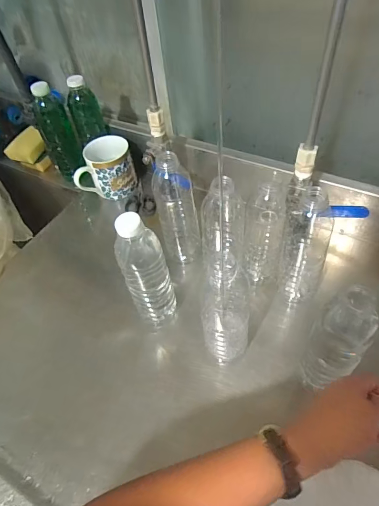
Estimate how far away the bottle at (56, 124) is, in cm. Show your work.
Edges: (32, 84), (72, 181)
Physical size ~ 21.9 cm
Apparent size = sqrt((72 - 32)**2 + (181 - 84)**2) = 105 px
Focal length ~ 360 px
Depth = focal length * physical size / apparent size = 360 * 21.9 / 105 = 75.1 cm
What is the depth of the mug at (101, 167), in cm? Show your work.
Edges: (107, 135), (107, 199)
Physical size ~ 13.3 cm
Apparent size = 199 - 135 = 64 px
Depth = focal length * physical size / apparent size = 360 * 13.3 / 64 = 74.8 cm
